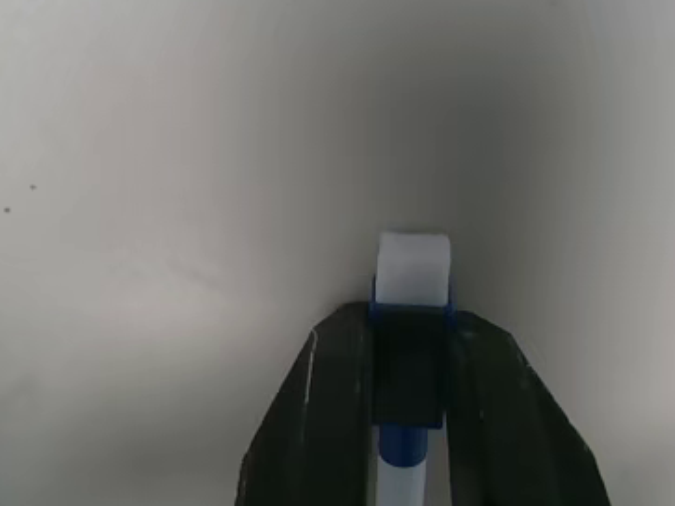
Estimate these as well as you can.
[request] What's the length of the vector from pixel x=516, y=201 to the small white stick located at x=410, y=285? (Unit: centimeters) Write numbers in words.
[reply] two centimetres
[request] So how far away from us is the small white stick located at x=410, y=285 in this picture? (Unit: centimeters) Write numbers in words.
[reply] twelve centimetres
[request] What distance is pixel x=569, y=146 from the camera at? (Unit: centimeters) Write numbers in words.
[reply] twelve centimetres
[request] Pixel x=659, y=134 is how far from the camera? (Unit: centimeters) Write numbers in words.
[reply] twelve centimetres
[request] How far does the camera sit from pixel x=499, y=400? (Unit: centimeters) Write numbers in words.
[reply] ten centimetres
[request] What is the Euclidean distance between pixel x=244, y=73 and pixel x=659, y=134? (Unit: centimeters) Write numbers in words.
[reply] seven centimetres
